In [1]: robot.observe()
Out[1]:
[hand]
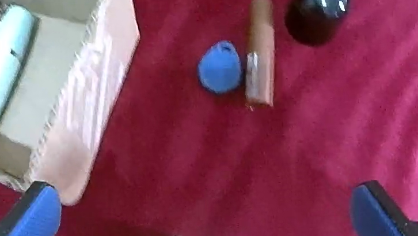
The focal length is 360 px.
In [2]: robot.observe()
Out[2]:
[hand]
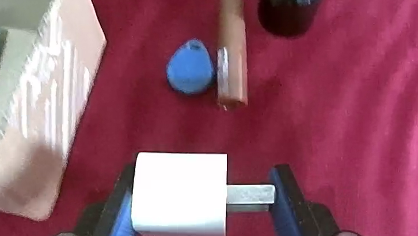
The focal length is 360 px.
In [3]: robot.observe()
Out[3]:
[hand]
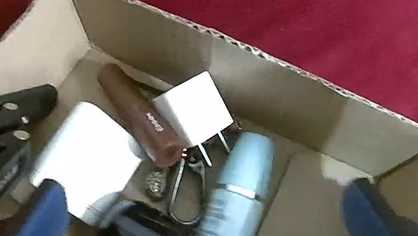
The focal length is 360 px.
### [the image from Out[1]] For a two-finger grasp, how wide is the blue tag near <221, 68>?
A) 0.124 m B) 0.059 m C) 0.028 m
C

